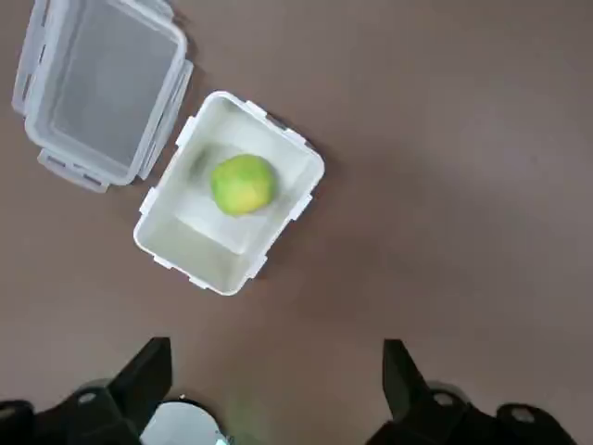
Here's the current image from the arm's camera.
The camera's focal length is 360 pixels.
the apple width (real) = 3.3 inches
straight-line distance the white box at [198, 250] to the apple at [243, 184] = 4.9 inches
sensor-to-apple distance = 17.8 inches
